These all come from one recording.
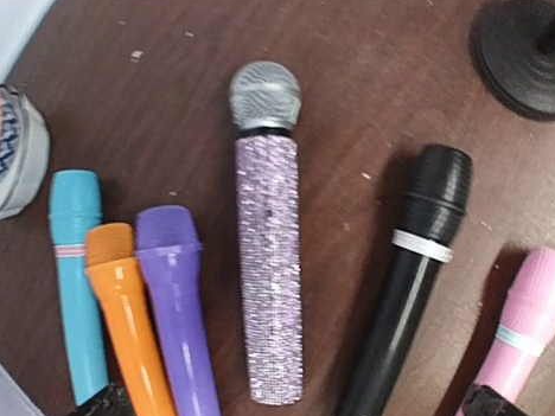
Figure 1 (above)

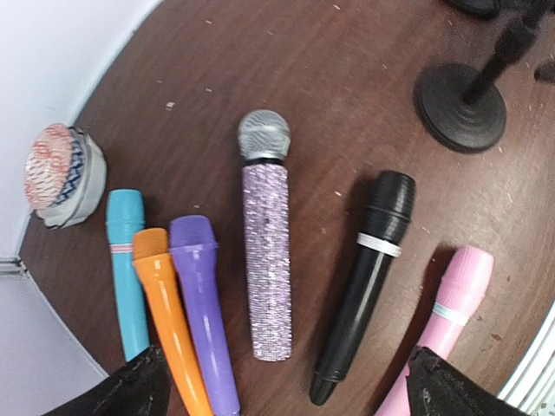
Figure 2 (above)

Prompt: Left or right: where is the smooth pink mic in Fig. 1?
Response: Right

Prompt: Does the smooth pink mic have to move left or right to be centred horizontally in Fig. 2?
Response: Left

